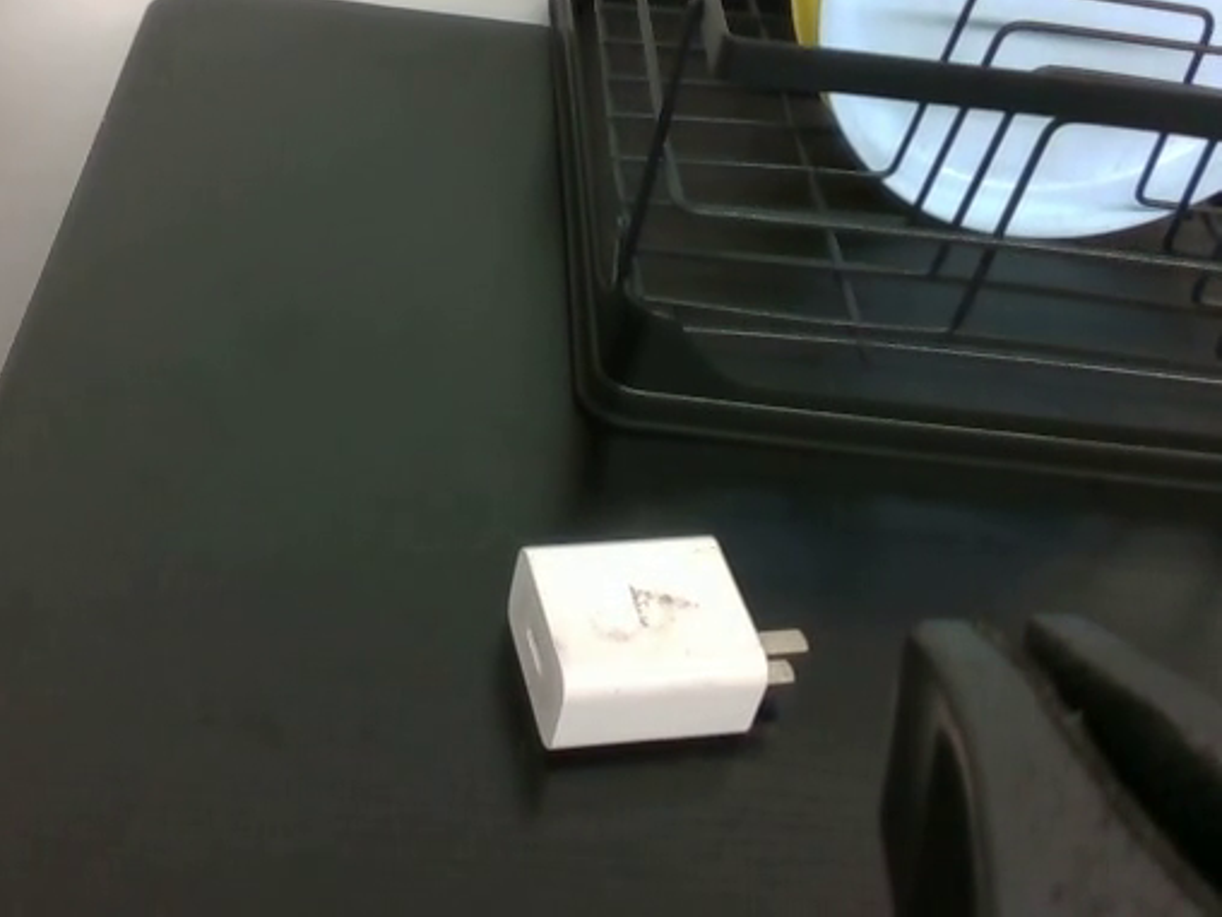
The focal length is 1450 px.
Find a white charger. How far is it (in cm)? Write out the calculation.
Position in the image: (636, 639)
Edges: (516, 650), (755, 629)
Apparent size = sqrt((755 - 516)**2 + (650 - 629)**2) = 240 px
Physical size ~ 6.1 cm
Distance from the camera = focal length * physical size / apparent size = 1450 * 6.1 / 240 = 36.9 cm
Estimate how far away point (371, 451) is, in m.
0.443
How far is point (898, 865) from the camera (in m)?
0.110
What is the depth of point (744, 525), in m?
0.435
